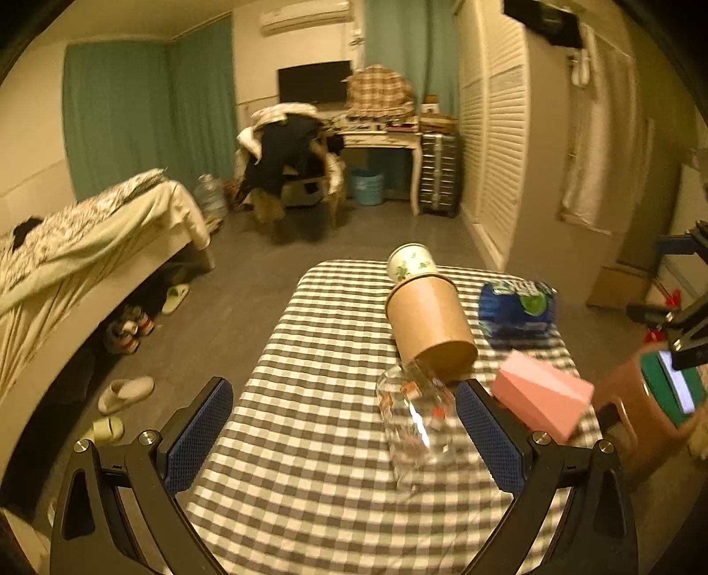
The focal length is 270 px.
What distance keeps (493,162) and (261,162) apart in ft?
4.65

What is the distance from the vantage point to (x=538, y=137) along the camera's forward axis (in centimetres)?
73.8

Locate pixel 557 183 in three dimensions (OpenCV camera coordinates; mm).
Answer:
(920, -514, 818)

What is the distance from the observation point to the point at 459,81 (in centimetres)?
168.9

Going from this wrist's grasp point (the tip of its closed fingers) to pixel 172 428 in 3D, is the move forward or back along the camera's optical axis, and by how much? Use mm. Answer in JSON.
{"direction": "back", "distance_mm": 64}

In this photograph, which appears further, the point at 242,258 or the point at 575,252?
the point at 242,258

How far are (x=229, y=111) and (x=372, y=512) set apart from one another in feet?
11.36

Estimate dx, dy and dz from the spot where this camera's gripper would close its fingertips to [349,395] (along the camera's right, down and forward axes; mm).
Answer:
(6, 59, 133)

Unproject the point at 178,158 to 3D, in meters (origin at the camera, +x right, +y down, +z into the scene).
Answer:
(-2.124, -1.849, 2.648)

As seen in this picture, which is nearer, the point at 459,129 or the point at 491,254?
the point at 491,254

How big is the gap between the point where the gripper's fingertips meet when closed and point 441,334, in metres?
0.13

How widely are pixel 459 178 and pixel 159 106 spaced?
3.45 m

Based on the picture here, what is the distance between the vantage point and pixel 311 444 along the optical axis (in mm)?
220

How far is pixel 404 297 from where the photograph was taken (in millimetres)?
277

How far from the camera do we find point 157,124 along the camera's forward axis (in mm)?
2126

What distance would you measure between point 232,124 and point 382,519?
134.46 inches

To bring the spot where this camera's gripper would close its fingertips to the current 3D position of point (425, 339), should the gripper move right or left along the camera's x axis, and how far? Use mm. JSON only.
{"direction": "right", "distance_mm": 72}

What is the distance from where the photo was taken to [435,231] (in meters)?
1.90

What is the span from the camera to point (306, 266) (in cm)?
155.0

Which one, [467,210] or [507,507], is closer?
[507,507]

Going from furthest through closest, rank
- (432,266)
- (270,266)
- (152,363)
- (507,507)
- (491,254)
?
(270,266), (491,254), (152,363), (432,266), (507,507)

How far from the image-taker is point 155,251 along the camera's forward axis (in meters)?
1.11

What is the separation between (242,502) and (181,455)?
6.52 inches

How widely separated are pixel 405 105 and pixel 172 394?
2.62 m

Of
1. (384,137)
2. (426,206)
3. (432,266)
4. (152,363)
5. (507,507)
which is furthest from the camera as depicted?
(426,206)

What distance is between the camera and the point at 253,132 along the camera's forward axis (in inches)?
54.21

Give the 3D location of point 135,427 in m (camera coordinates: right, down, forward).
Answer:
(-0.765, 0.457, 0.698)
